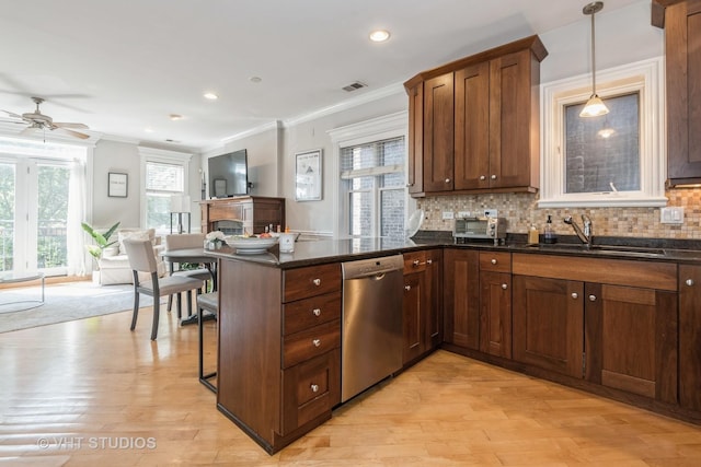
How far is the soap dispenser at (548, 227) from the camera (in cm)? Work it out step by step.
Edges: (549, 214), (549, 243)
Actual span ≈ 23.9 cm
Span in the image = 243 - 214 = 29 px
Focal length ≈ 340 px
Depth = focal length × actual span / span in the image = 340 × 23.9 / 29 = 280.2 cm
